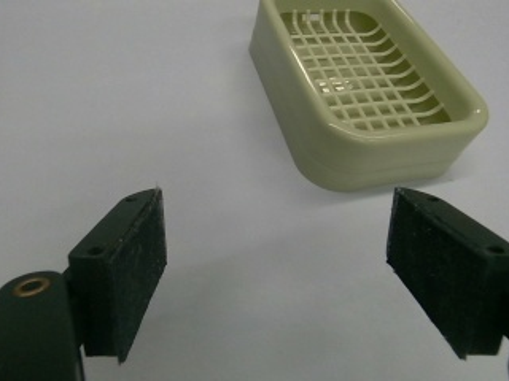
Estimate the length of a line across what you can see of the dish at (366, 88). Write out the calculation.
True size ≈ 10.0 cm
Edges: (268, 96), (479, 96)
Size in pixels = 479 − 268 = 211 px
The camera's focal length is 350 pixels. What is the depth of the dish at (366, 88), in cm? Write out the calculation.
Distance from the camera = focal length × true size / size in pixels = 350 × 10.0 / 211 = 16.6 cm
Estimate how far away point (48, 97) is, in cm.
17.4
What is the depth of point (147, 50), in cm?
20.2
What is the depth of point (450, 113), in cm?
16.7
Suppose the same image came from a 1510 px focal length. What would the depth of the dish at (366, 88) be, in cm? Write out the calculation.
Distance from the camera = focal length × true size / size in pixels = 1510 × 10.0 / 211 = 71.6 cm
